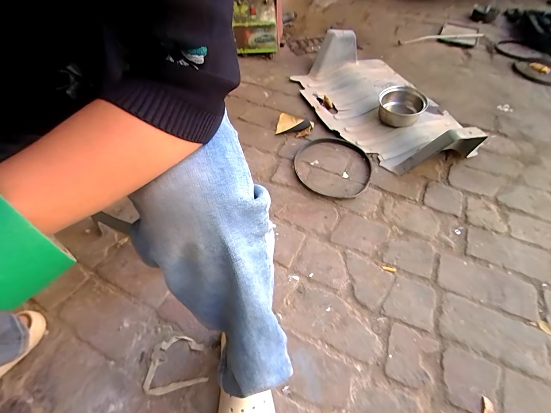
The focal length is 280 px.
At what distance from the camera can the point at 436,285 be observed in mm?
689

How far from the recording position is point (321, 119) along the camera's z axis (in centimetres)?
105.2

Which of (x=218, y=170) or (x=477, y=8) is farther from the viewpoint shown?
(x=477, y=8)

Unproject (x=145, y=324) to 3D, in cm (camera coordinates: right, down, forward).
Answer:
(-29.7, 27.0, 63.2)

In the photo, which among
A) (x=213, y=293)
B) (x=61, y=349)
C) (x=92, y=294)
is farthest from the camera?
(x=92, y=294)

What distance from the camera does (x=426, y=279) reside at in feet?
2.293

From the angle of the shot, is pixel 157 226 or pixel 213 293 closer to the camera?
pixel 157 226

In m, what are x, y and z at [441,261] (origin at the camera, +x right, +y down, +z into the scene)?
(0.438, 0.146, 0.728)

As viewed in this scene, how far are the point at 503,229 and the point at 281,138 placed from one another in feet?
2.417

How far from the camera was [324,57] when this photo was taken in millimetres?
1247

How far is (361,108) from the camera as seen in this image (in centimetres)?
117.0

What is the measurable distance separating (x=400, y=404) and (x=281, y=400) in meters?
0.234

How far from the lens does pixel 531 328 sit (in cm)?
61.4

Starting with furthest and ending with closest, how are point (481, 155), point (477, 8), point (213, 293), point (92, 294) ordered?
point (477, 8)
point (481, 155)
point (92, 294)
point (213, 293)

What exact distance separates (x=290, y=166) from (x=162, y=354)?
0.636m

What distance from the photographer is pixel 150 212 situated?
246mm

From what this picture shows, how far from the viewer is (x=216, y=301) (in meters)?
0.327

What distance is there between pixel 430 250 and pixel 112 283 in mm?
832

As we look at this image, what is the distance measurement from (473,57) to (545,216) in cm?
110.8

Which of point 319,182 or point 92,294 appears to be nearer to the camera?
point 92,294

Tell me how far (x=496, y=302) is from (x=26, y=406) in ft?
3.360

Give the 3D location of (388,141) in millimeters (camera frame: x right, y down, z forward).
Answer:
(407, -235, 996)

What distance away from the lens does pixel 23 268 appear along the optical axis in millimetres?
163
